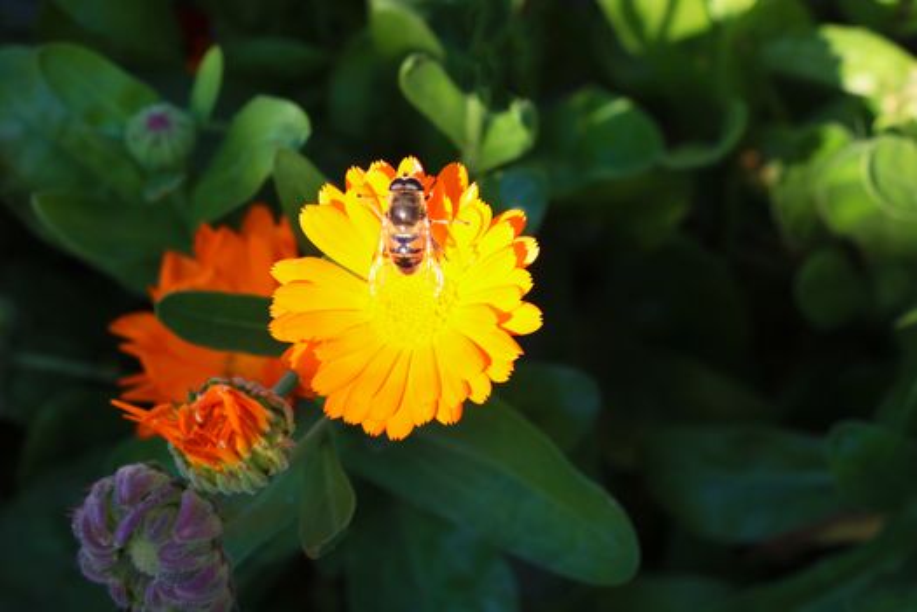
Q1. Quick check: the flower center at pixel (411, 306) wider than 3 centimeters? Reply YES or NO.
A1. NO

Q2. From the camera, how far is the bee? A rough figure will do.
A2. 28 centimeters

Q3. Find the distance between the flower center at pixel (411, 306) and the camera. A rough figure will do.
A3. 30 centimeters

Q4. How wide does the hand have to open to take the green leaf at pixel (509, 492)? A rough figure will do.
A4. 2 centimeters

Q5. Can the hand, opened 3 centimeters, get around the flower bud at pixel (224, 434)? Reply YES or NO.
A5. YES

